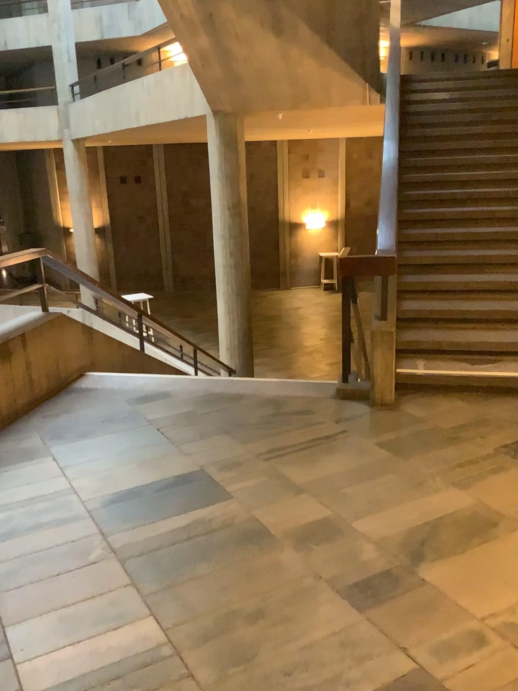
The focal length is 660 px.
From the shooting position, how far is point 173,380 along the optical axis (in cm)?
466

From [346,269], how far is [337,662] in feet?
7.83

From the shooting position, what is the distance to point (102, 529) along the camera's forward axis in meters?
2.76

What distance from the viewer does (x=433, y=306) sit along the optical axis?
4.95 metres

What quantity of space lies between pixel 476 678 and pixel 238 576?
0.88 metres

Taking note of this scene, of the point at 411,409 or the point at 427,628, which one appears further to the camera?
the point at 411,409

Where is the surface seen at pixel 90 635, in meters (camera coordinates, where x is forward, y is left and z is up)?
(2.13, 0.55, -0.94)

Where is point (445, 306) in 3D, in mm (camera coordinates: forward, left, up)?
(4917, -1396, 289)

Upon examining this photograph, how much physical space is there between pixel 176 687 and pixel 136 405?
7.93 ft

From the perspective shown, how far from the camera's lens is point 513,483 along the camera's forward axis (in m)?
3.03

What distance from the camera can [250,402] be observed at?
423 cm

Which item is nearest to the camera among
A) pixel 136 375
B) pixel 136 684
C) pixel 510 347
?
pixel 136 684

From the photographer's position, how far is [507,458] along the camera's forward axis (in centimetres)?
329

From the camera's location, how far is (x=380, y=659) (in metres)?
1.99

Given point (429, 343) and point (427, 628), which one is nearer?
point (427, 628)

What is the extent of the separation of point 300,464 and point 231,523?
64 centimetres

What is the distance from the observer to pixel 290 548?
8.50ft

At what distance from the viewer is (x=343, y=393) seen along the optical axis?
4.35m

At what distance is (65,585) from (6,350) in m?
1.97

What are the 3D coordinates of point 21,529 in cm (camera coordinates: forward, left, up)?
(276, 100, -78)

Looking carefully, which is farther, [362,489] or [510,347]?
[510,347]

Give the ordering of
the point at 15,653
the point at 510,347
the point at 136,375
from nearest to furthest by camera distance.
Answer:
the point at 15,653 < the point at 510,347 < the point at 136,375

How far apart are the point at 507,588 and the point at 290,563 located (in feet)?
2.53
